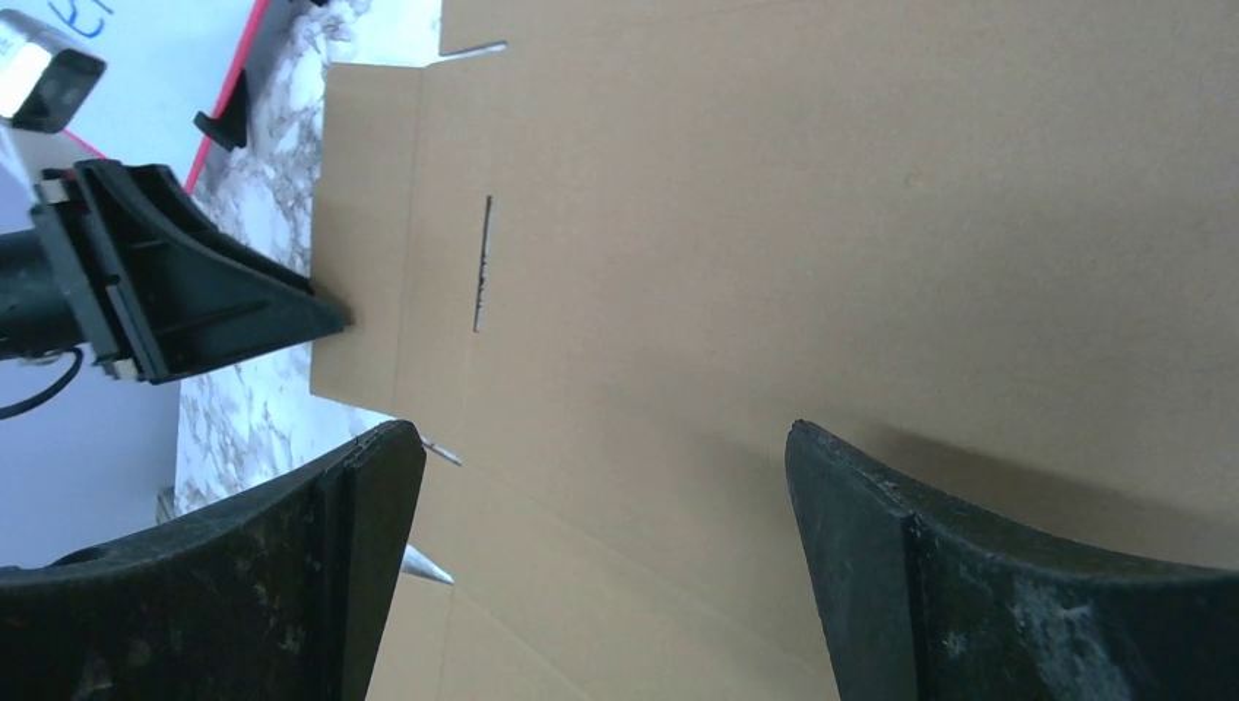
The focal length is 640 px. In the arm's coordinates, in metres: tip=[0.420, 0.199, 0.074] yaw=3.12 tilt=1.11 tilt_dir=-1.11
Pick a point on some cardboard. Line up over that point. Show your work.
Cardboard: at (854, 215)
Going straight down, the gripper lands at: (737, 422)
Error right in the picture ~ 0.039 m
Error up in the picture ~ 0.056 m
Picture right, in the arm's axes = (cos(yaw), sin(yaw)) = (cos(3.12), sin(3.12)) = (-1.000, 0.022)
Picture up, in the arm's axes = (-sin(yaw), cos(yaw)) = (-0.022, -1.000)
Move = error right * picture right + error up * picture up = 0.039 * (-1.000, 0.022) + 0.056 * (-0.022, -1.000) = (-0.040, -0.055) m
New position = tip + move = (0.420, 0.199) + (-0.040, -0.055) = (0.380, 0.144) m
Distance to move = sqrt((-0.040)**2 + (-0.055)**2) = 0.068 m
Lined up to begin with (within 0.02 m)? 0.068 >= 0.02, so no
